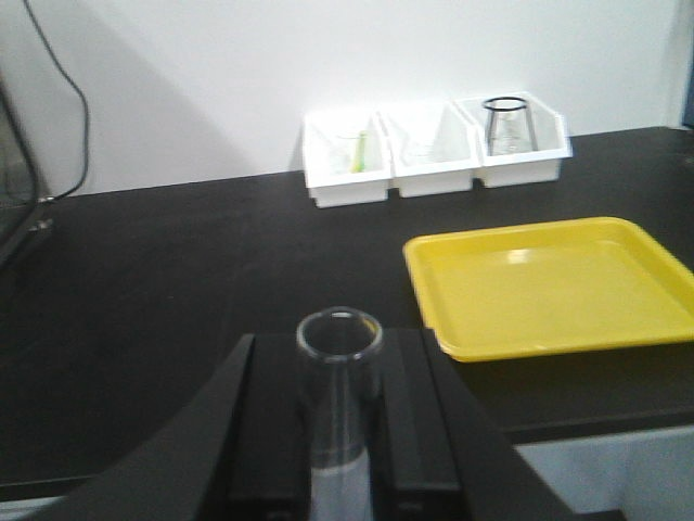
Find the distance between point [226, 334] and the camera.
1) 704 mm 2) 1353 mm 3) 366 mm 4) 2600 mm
1
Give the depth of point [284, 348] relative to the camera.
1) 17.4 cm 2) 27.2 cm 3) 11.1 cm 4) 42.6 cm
3
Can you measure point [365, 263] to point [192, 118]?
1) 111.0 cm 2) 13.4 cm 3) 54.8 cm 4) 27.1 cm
3
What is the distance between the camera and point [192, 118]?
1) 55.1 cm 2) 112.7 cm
2
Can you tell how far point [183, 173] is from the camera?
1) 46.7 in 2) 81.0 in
1
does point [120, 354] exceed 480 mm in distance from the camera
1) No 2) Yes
2
